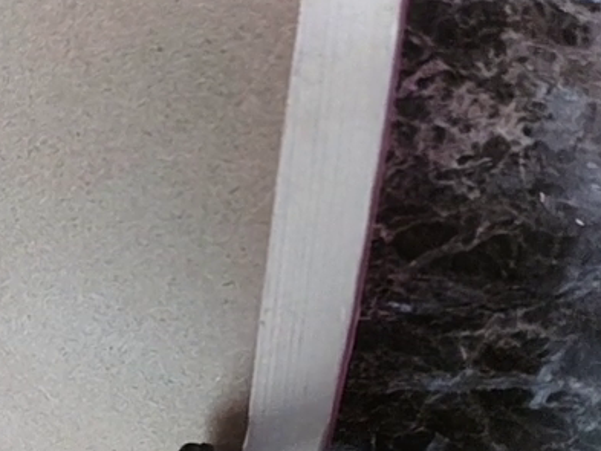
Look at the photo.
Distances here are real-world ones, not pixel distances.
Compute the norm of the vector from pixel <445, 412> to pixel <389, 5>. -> 7.8 centimetres
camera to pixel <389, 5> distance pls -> 7.6 centimetres
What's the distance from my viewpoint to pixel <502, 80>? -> 8.4 centimetres
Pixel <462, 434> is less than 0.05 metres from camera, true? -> nope
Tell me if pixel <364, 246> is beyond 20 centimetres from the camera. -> nope
